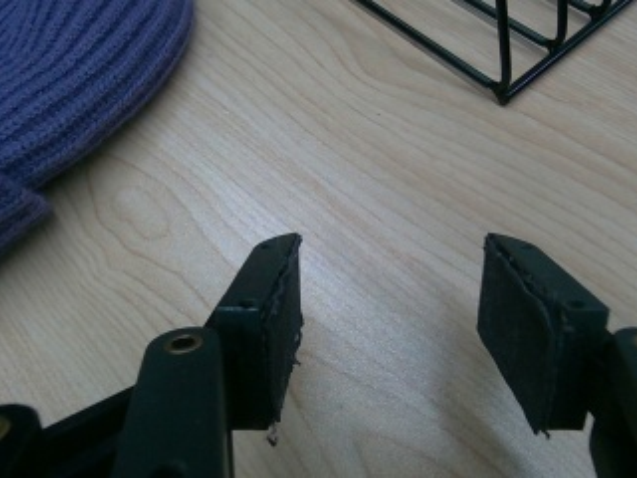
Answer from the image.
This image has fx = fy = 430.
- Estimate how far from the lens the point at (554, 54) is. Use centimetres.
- About 15.8 centimetres.
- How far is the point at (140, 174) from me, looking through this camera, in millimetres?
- Approximately 149 millimetres.
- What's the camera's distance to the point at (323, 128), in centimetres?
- The camera is 15.2 centimetres from the point at (323, 128).
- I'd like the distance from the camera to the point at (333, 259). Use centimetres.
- The camera is 12.8 centimetres from the point at (333, 259).
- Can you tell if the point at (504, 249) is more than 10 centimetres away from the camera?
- Nope.
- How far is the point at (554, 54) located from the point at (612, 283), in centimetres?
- Best guess: 9.3 centimetres.
